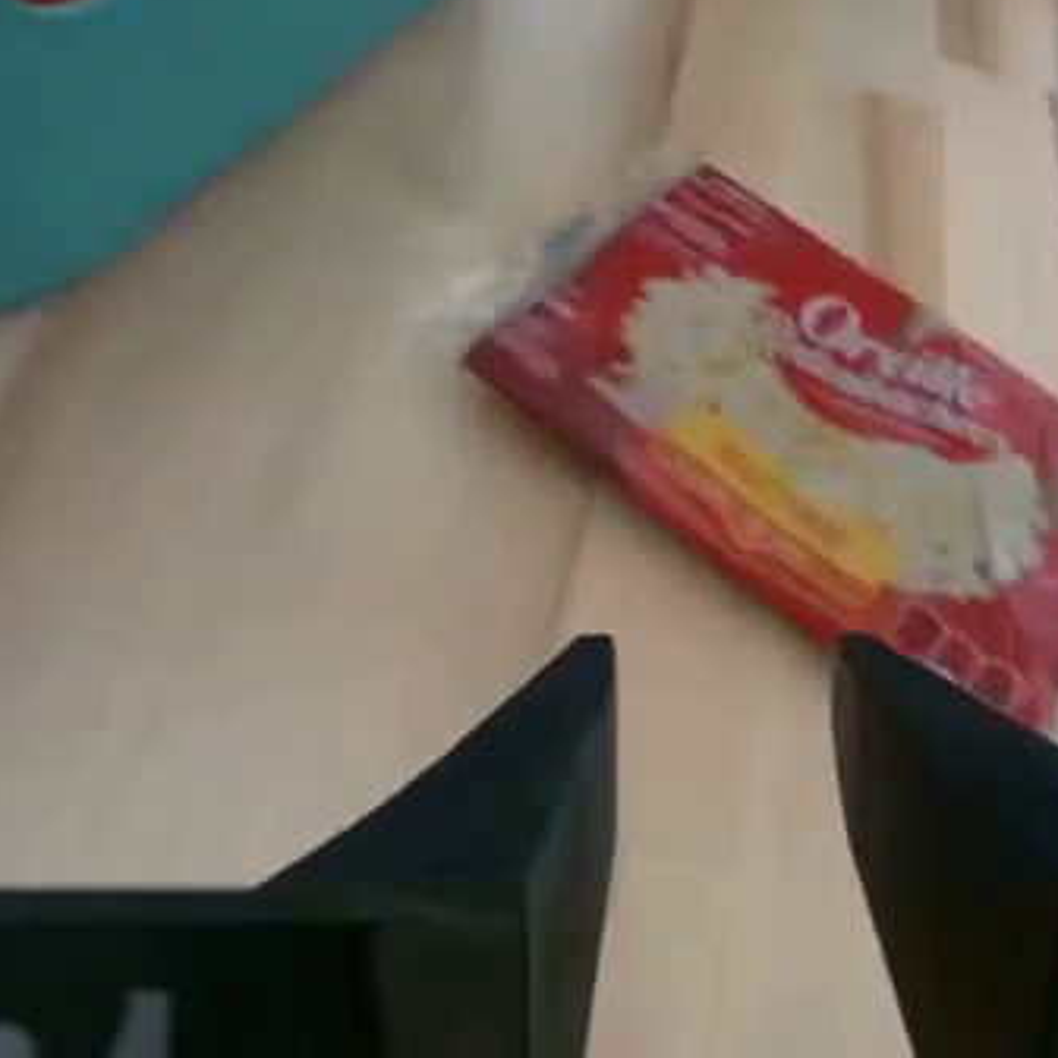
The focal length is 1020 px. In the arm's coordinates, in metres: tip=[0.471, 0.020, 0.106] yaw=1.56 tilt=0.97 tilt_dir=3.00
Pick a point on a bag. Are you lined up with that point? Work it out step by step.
Bag: at (836, 464)
Going straight down, the gripper lands at: (593, 900)
Gap right in the picture ≈ 0.052 m
Gap up in the picture ≈ 0.097 m
Picture right, in the arm's axes = (cos(yaw), sin(yaw)) = (cos(1.56), sin(1.56)) = (0.011, 1.000)
Picture up, in the arm's axes = (-sin(yaw), cos(yaw)) = (-1.000, 0.011)
Move = gap right · picture right + gap up · picture up = 0.052 · (0.011, 1.000) + 0.097 · (-1.000, 0.011) = (-0.096, 0.053) m
New position = tip + move = (0.471, 0.020) + (-0.096, 0.053) = (0.375, 0.073) m
Length of the move = √((-0.096)² + 0.053²) = 0.110 m
Lined up (within 0.02 m)? 0.110 ≥ 0.02, so no
